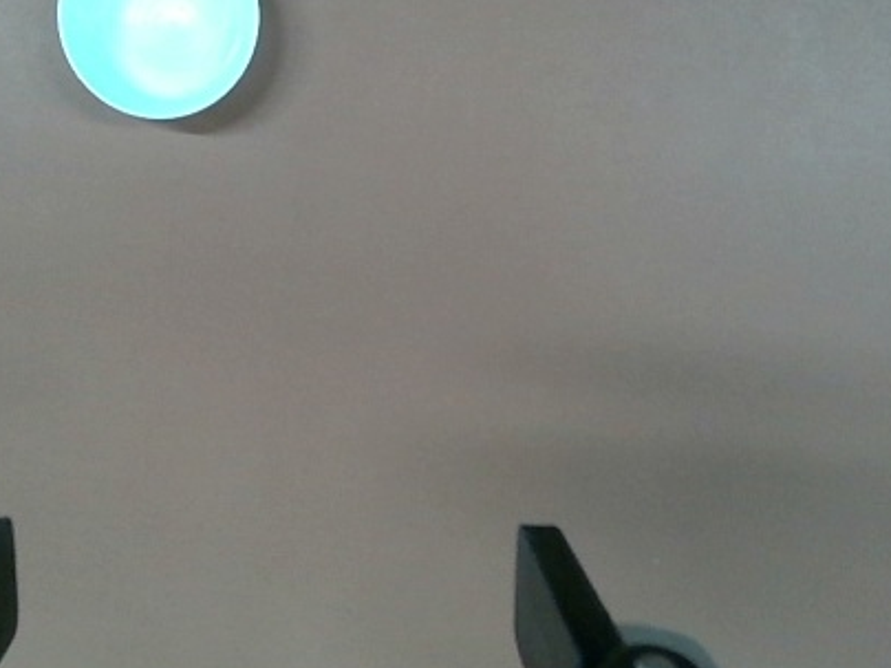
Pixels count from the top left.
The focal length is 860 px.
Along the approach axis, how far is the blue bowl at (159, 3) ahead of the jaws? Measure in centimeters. 39 cm
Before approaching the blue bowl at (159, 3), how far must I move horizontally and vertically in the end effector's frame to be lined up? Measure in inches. 4 in left, then 6 in up
